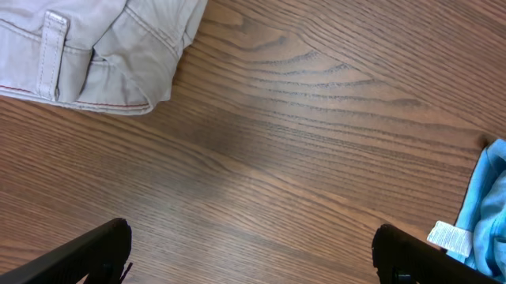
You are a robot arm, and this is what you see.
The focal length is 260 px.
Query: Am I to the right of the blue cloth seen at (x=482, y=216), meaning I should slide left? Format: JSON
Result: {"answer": false}
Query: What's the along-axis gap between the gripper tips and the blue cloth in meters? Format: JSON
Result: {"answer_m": 0.139}
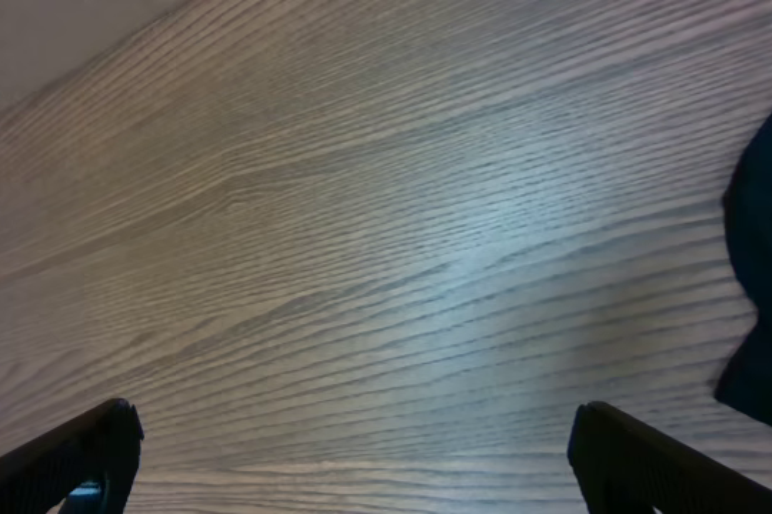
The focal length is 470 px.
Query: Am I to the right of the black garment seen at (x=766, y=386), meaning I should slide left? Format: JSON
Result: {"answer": false}
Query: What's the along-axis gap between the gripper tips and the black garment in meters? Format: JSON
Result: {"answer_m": 0.111}
